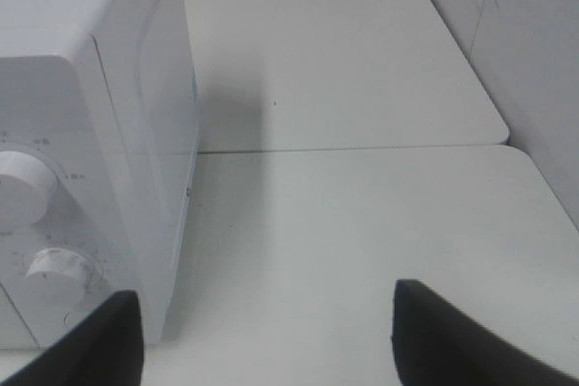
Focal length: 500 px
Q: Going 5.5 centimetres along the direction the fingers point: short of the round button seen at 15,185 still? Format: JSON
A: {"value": true}
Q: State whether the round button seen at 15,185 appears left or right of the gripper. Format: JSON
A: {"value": "left"}
